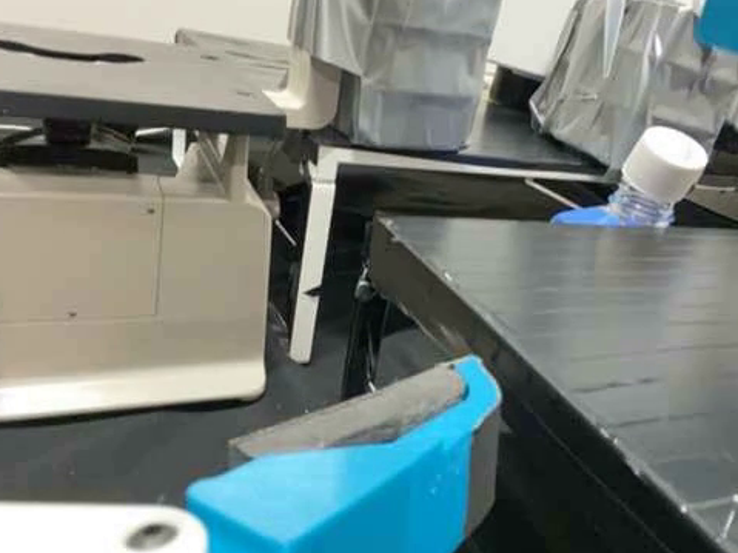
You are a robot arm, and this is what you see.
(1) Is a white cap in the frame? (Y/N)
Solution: Y
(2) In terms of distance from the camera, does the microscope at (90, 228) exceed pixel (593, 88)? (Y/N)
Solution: N
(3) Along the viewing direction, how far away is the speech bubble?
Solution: I'd need a view that shows the speech bubble, and this one doesn't.
